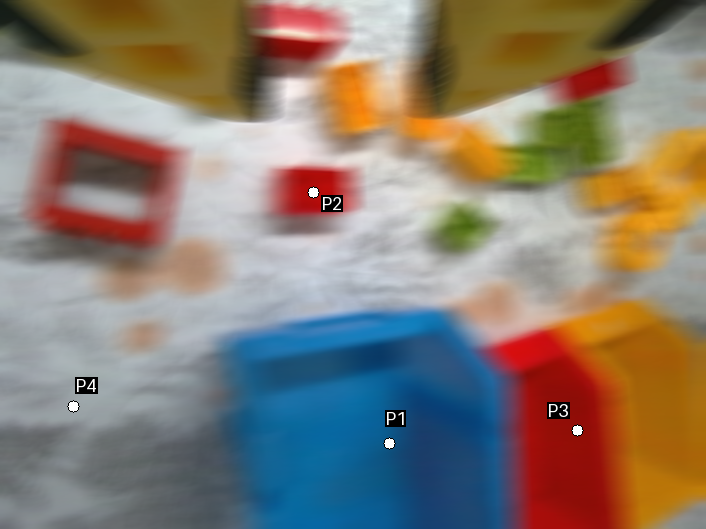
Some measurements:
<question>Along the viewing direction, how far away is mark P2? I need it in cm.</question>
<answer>29.6 centimeters.</answer>
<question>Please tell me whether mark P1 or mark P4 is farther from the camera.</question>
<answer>Mark P1.</answer>
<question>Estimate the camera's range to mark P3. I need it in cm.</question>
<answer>36.2 centimeters.</answer>
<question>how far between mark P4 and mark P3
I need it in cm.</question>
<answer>38.1 centimeters.</answer>
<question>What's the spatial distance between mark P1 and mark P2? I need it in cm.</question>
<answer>20.8 centimeters.</answer>
